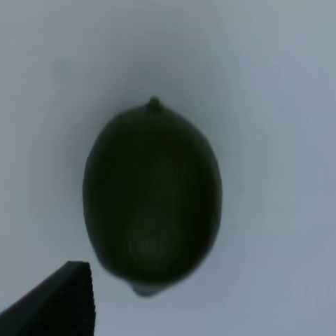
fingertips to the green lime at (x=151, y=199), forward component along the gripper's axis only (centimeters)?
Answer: 4 cm
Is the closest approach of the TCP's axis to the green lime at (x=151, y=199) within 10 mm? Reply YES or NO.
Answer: NO
